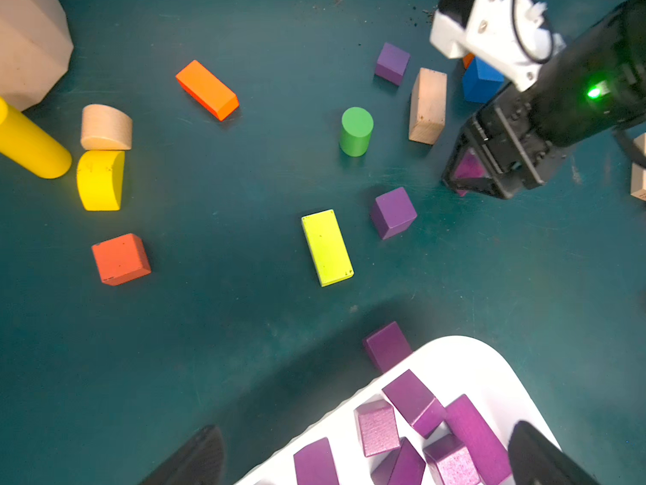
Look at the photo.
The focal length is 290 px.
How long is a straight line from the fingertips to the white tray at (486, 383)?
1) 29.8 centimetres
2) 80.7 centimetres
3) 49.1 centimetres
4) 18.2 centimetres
4
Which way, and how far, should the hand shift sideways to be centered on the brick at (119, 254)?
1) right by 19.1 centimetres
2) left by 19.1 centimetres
2
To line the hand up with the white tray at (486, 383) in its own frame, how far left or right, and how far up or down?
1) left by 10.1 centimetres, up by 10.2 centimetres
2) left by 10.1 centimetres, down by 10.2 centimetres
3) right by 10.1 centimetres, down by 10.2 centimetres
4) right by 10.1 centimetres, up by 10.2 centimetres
3
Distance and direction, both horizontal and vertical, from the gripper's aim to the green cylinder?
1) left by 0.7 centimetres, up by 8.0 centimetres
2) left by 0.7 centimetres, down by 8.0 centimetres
1
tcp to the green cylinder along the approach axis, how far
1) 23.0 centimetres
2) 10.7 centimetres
1
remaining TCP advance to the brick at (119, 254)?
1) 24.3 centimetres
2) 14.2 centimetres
2
